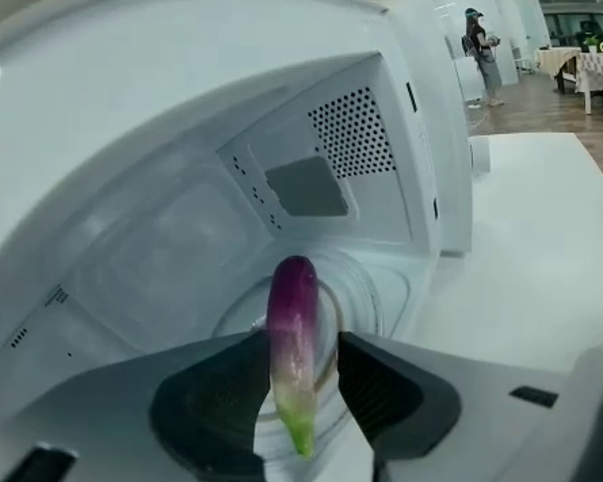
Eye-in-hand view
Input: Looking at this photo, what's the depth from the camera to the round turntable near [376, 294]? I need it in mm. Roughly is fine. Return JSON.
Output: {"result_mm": 186}
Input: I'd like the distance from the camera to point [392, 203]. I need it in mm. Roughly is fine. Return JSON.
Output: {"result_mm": 173}
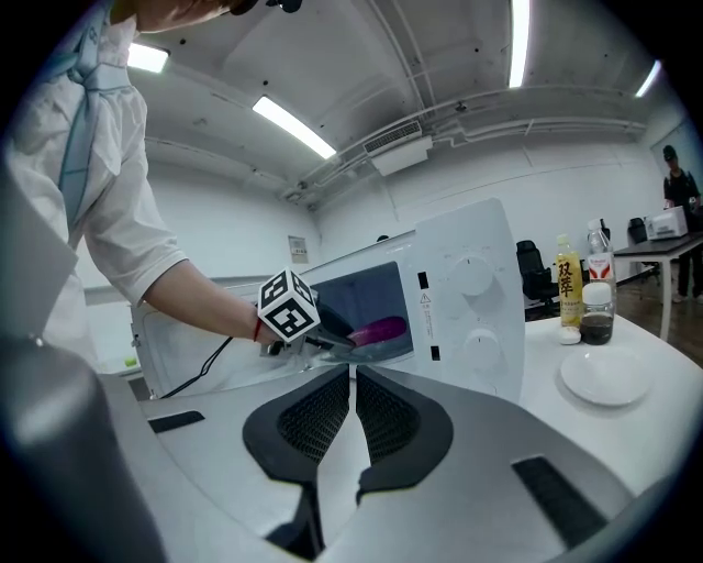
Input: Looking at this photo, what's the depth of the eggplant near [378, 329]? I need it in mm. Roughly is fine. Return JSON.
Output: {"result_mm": 316}
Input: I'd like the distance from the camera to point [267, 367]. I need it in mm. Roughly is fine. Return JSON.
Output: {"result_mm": 332}
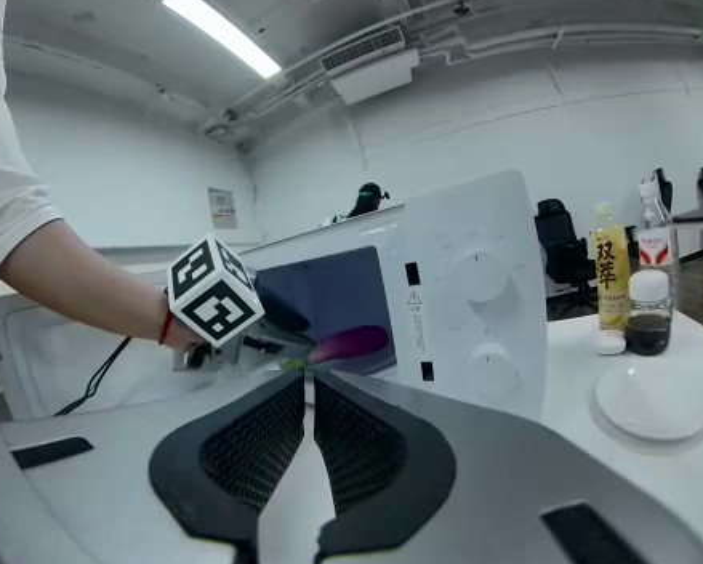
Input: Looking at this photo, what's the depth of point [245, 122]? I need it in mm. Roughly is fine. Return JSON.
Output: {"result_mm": 2579}
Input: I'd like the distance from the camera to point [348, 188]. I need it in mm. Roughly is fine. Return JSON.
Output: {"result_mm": 2960}
